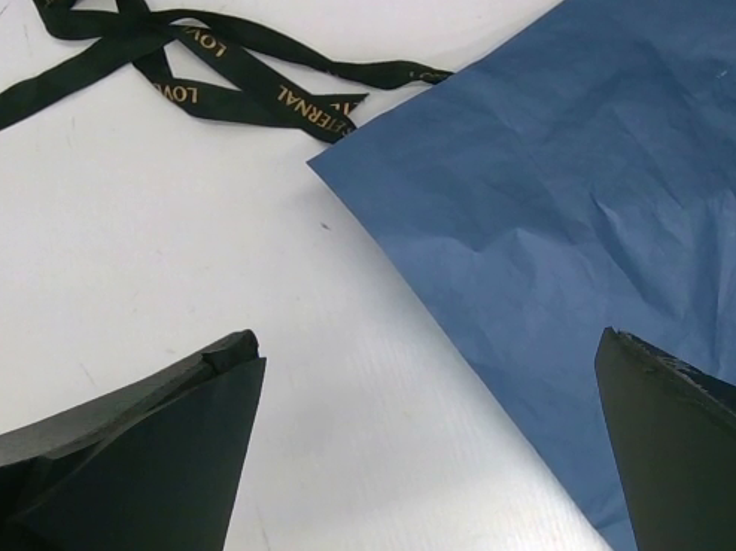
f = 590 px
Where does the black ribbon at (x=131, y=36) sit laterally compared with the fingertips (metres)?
Left by 0.212 metres.
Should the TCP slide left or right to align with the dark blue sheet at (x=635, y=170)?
Right.
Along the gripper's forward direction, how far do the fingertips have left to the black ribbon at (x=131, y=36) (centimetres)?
Approx. 30.5 centimetres.
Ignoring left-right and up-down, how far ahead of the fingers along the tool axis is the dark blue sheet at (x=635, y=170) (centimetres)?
Approx. 20.7 centimetres.
